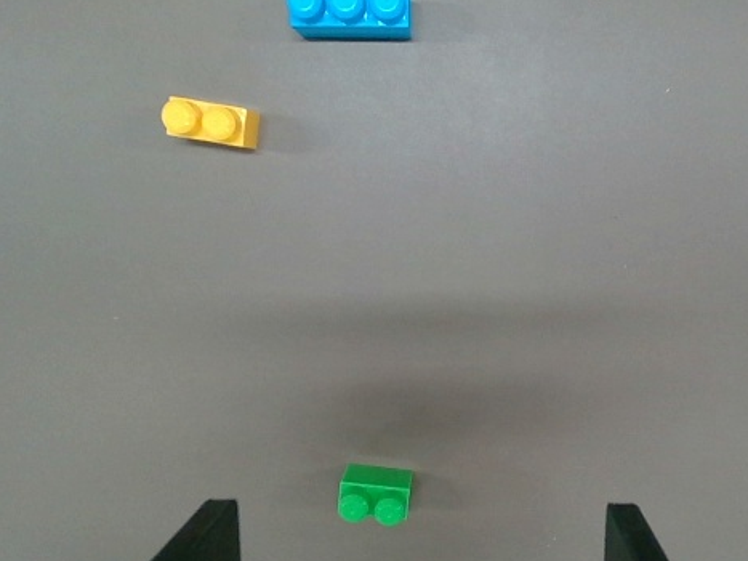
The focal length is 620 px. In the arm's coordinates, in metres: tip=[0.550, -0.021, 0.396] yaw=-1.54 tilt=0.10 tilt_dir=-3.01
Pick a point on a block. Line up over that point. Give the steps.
Block: at (348, 10)
Going straight down, the gripper lands at: (448, 267)
Offset right in the image ~ -0.071 m
Offset up in the image ~ 0.208 m
Image right, in the arm's axes = (cos(yaw), sin(yaw)) = (cos(-1.54), sin(-1.54)) = (0.031, -1.000)
Image up, in the arm's axes = (-sin(yaw), cos(yaw)) = (1.000, 0.031)
Move = offset right * image right + offset up * image up = -0.071 * (0.031, -1.000) + 0.208 * (1.000, 0.031) = (0.206, 0.077) m
Target = tip + move = (0.550, -0.021) + (0.206, 0.077) = (0.756, 0.056) m
Distance to move = sqrt(0.206**2 + 0.077**2) = 0.220 m
Already lined up (within 0.02 m)? 0.220 >= 0.02, so no
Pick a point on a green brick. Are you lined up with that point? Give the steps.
Green brick: at (372, 491)
Going straight down, the gripper lands at: (448, 267)
Offset right in the image ~ -0.072 m
Offset up in the image ~ -0.198 m
Image right, in the arm's axes = (cos(yaw), sin(yaw)) = (cos(-1.54), sin(-1.54)) = (0.031, -1.000)
Image up, in the arm's axes = (-sin(yaw), cos(yaw)) = (1.000, 0.031)
Move = offset right * image right + offset up * image up = -0.072 * (0.031, -1.000) + (-0.198) * (1.000, 0.031) = (-0.200, 0.066) m
Target = tip + move = (0.550, -0.021) + (-0.200, 0.066) = (0.350, 0.045) m
Distance to move = sqrt((-0.200)**2 + 0.066**2) = 0.211 m
Lined up (within 0.02 m)? 0.211 >= 0.02, so no
